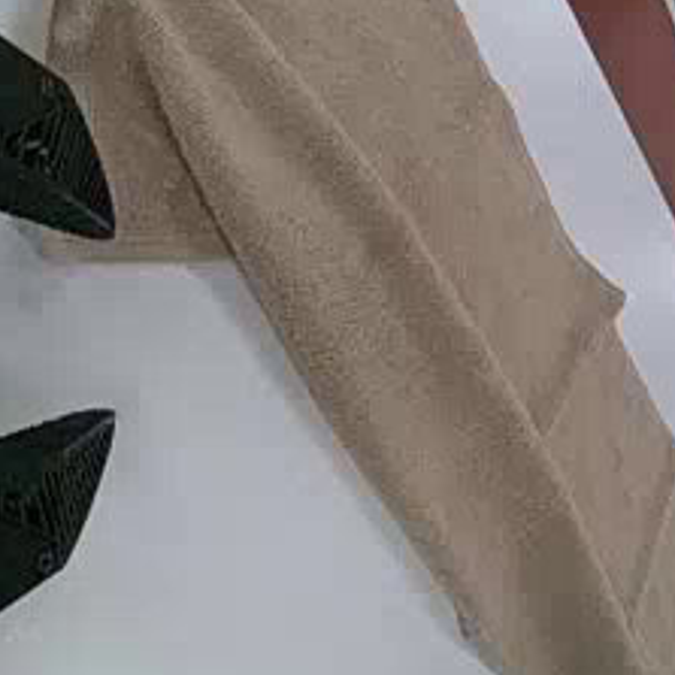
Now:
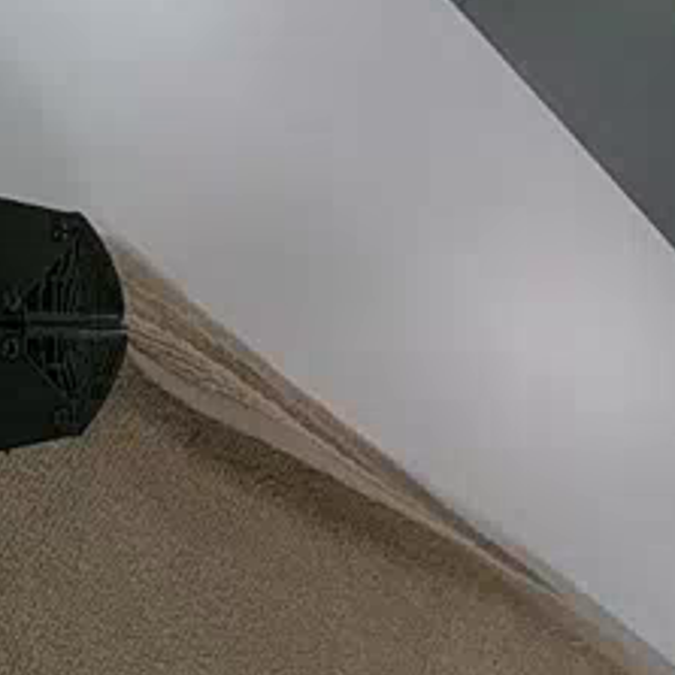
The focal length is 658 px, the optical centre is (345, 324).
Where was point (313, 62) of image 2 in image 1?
out of view
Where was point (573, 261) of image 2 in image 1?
out of view
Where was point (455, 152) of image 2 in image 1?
out of view
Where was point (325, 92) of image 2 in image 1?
out of view
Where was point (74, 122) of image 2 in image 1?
out of view
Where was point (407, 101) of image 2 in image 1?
out of view
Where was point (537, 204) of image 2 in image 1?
out of view
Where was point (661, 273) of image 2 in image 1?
out of view
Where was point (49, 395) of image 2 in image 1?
on the gripper
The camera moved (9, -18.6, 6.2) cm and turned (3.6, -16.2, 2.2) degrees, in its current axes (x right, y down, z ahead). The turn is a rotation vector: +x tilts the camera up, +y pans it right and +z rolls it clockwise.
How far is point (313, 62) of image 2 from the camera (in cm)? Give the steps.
Same point in image 1: out of view, so can't triangulate
Estimated depth ≈ 28.1 cm
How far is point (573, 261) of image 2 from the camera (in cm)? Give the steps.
Same point in image 1: out of view, so can't triangulate
Estimated depth ≈ 33.4 cm
